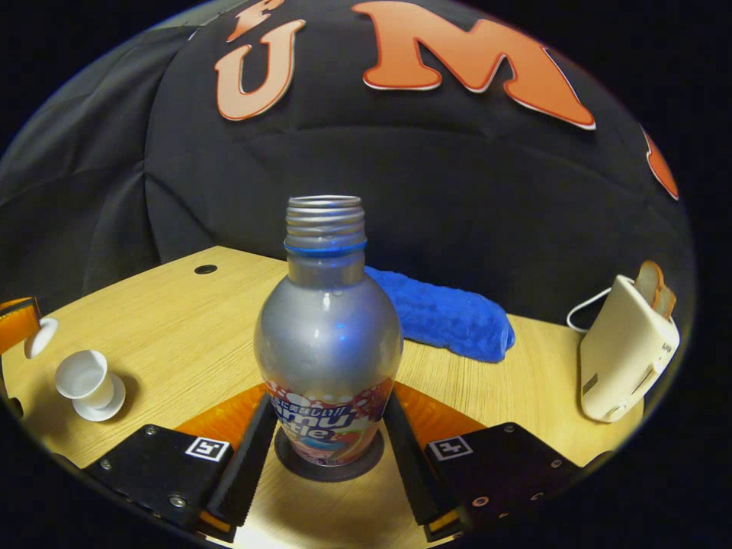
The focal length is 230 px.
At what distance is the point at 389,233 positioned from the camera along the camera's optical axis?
0.357 metres

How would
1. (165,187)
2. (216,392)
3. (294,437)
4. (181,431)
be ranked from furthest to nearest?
1. (165,187)
2. (216,392)
3. (294,437)
4. (181,431)

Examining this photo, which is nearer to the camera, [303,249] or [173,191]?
[303,249]

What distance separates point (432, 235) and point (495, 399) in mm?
271

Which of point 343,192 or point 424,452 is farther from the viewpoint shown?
point 343,192

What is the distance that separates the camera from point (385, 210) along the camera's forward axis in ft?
1.110

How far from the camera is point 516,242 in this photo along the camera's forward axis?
0.282 m

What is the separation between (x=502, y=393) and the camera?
0.203 m

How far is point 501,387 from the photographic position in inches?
8.32

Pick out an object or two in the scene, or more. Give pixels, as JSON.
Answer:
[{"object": "teacup", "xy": [85, 379]}, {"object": "blue cloth", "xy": [448, 313]}, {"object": "water bottle", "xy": [325, 343]}, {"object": "dark round coaster", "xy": [325, 473]}]

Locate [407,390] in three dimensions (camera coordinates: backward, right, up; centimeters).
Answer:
(-12.2, 2.9, -7.8)

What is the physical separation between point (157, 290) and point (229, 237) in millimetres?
236

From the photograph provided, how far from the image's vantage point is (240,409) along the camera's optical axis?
8.5 centimetres

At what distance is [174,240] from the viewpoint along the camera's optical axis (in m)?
0.420

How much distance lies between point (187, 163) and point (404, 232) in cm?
46.1

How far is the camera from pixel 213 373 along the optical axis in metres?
0.180

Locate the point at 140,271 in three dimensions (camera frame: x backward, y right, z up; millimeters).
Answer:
(-400, -619, 32)

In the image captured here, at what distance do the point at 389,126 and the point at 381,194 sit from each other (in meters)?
0.127
